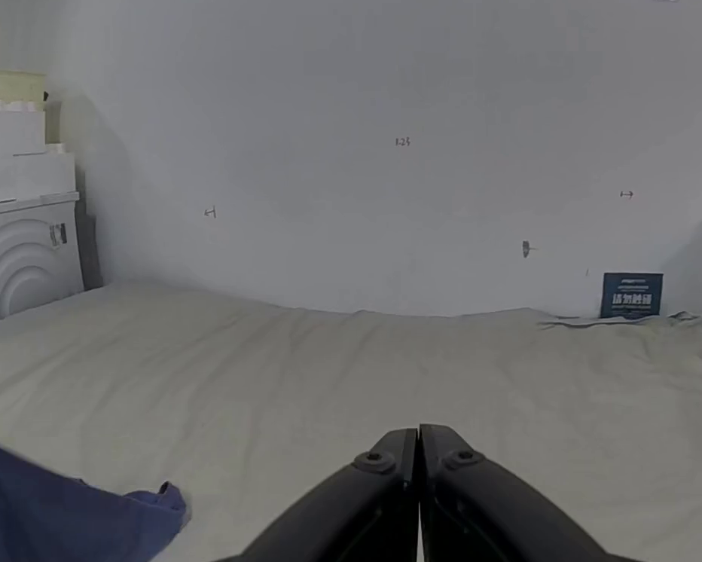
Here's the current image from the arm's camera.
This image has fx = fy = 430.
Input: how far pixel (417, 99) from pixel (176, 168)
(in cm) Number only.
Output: 85.3
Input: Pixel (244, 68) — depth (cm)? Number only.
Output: 121.8
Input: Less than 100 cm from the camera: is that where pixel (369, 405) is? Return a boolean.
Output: true
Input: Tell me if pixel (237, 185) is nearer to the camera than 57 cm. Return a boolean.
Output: false
